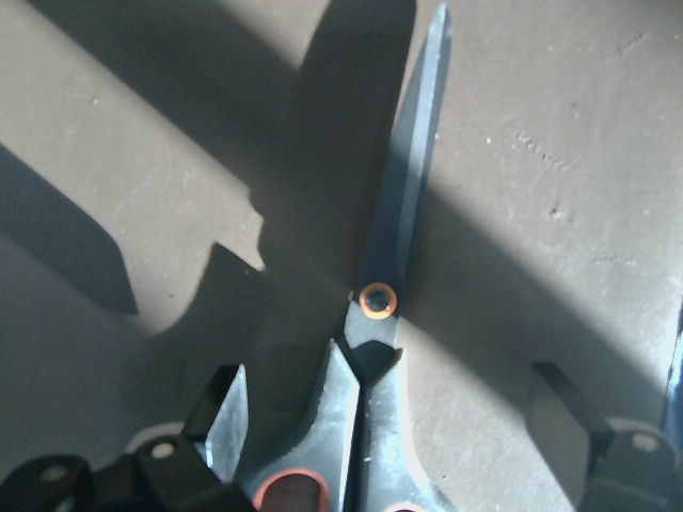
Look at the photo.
**Distance of the spot at pixel (263, 346) from the lens? Give it in meters. Roughly is fine.**
Roughly 0.15 m.

**What's the z-distance of the spot at pixel (554, 111) from the camera? Give it in meters. Roughly is fine.**
Around 0.14 m.

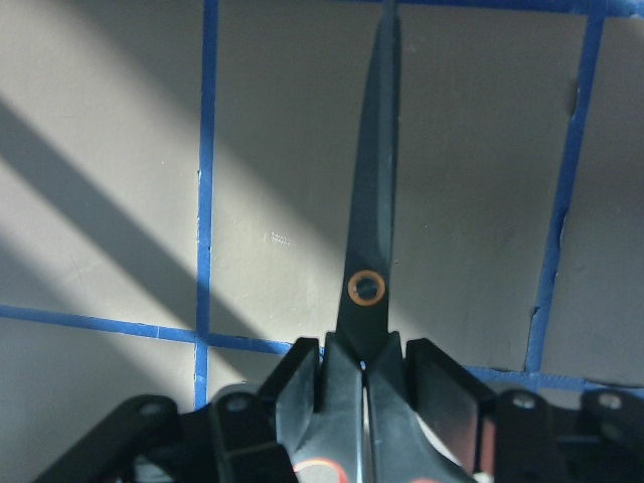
**Distance of the spot at pixel (525, 440) from the lens? Give it in meters. Roughly is fine.**
Roughly 0.09 m.

**What's the z-distance of the spot at pixel (146, 84) from the camera? Give it in meters. Roughly is fine.**
Around 0.32 m.

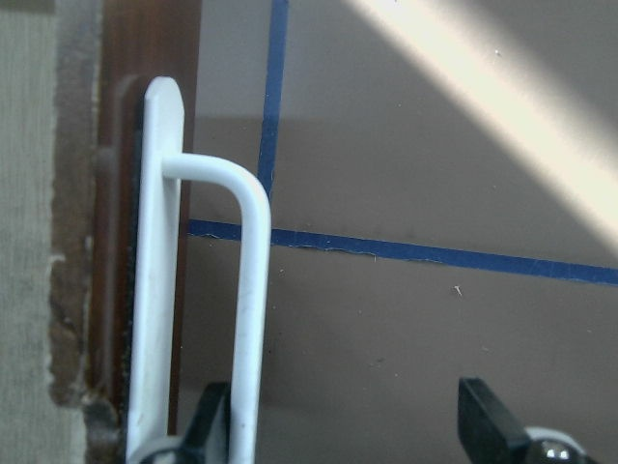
**Distance of the spot at pixel (199, 221) from the lens? Give it in meters. Roughly is fine.**
Roughly 0.28 m.

**What's the z-distance of the spot at pixel (599, 188) from the camera? Give it in meters. Roughly is fine.**
Around 0.25 m.

